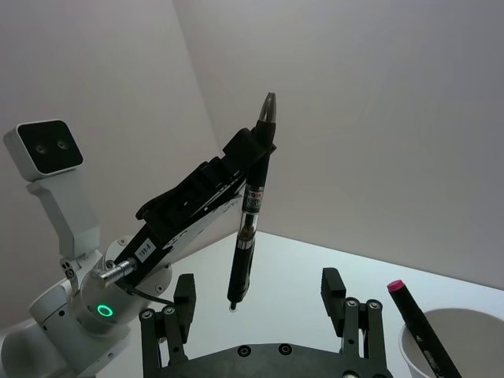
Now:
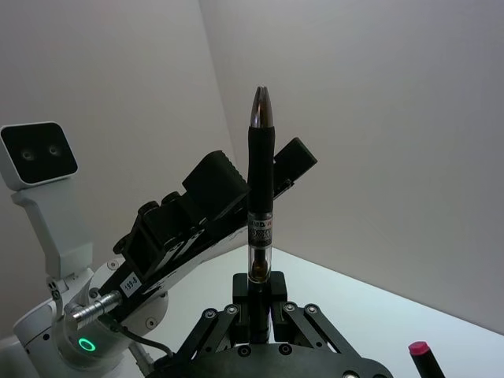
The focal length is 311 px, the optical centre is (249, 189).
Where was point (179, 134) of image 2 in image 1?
[162, 132]
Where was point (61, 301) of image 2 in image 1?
[75, 278]
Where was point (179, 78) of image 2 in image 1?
[159, 78]
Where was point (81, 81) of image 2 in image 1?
[64, 86]
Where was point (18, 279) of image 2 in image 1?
[15, 283]
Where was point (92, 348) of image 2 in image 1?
[110, 313]
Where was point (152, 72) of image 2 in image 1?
[132, 74]
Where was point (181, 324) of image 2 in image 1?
hidden
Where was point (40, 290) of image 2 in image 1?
[38, 293]
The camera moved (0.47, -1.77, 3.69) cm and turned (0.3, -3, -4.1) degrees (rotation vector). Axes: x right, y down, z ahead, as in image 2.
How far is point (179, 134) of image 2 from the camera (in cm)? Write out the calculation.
Same point in image 1: (162, 132)
Lens distortion: small
With the camera's turn undone = (162, 132) rotated by (-0.3, 3, 4.1) degrees = (184, 129)
Parallax in x = 184 - 179 = 5 px, too small to triangulate
Depth by eye: about 74.0 cm
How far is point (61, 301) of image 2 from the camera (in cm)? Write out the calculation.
Same point in image 1: (75, 278)
Lens distortion: small
With the camera's turn undone = (75, 278) rotated by (-0.3, 3, 4.1) degrees = (90, 266)
Parallax in y = 266 - 301 = -35 px
Pixels from centre = 266 - 189 = 77 px
Depth = (focal length * move down - pixels from centre * move ahead) / parallax = (311 * (-1.77) - 77 * 3.69) / (-35) = (-550.47 - 284.13) / (-35) = -834.6 / (-35) = 23.8 cm
